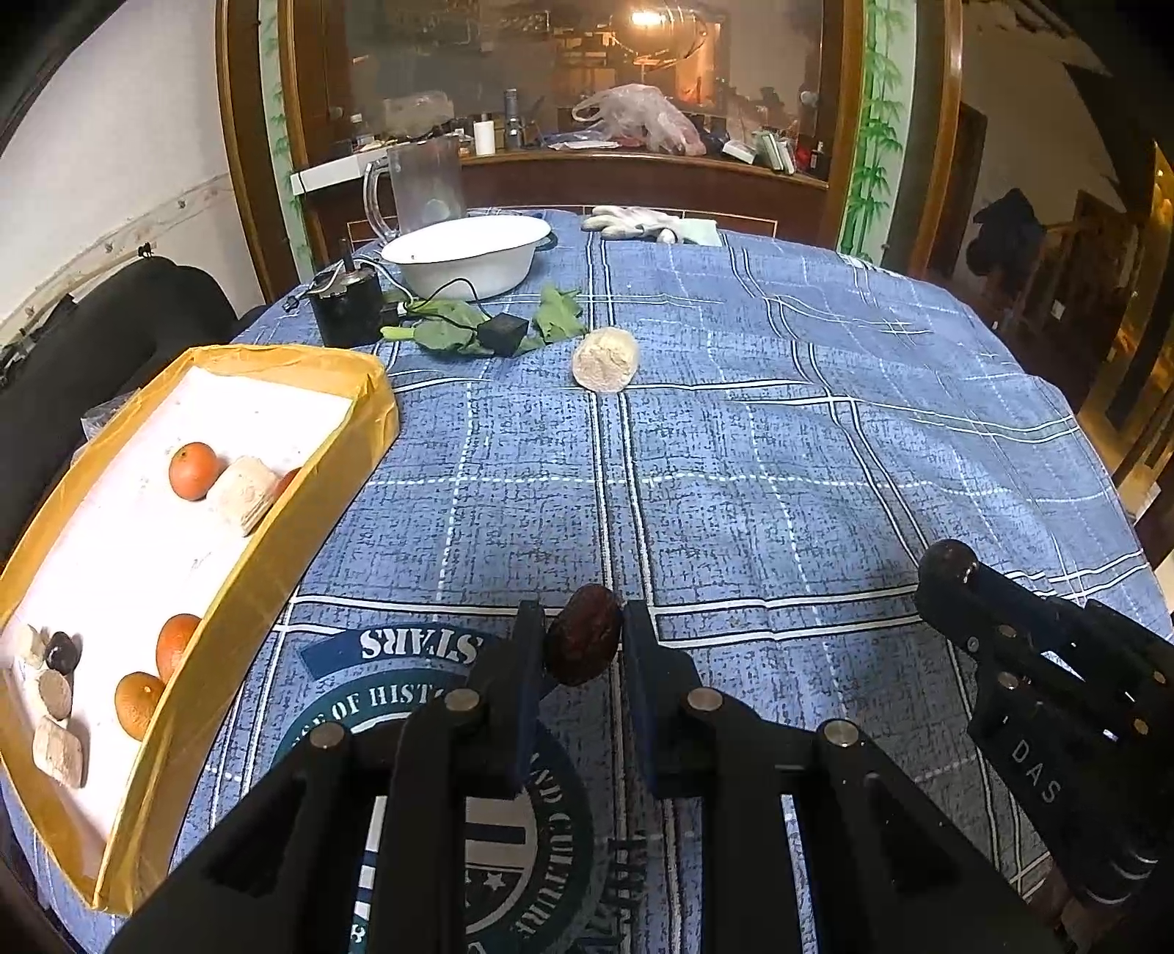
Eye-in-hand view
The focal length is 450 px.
A laser rangefinder at the camera fires one pulse that strikes both the red tomato-like fruit @ x=193, y=472 and the wrinkled dark red date. Does the reflection off the red tomato-like fruit @ x=193, y=472 come back later? yes
If the image's left-right axis were kept as is, which side of the wrinkled dark red date would the red tomato-like fruit @ x=193, y=472 be on: left or right? left
Is the red tomato-like fruit @ x=193, y=472 more or less of a hazard to an arm working on the right side of the view than to one on the left? less
